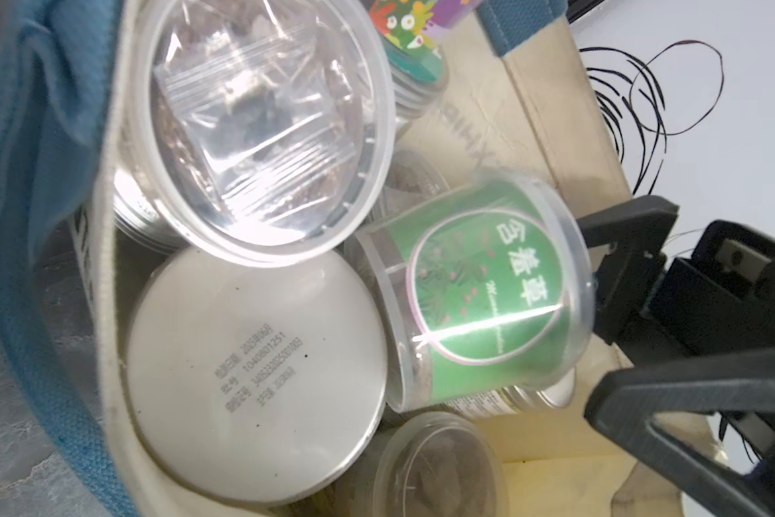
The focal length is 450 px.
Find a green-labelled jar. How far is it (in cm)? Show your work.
Position in the image: (479, 295)
Opposite edges: (385, 318), (588, 260)
Apparent span = sqrt((588 - 385)^2 + (318 - 260)^2) = 211 px
Actual span ≈ 7.4 cm
Distance = focal length * actual span / apparent span = 450 * 7.4 / 211 = 15.8 cm
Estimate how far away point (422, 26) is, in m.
0.18
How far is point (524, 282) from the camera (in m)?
0.15
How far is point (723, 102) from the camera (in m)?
0.62
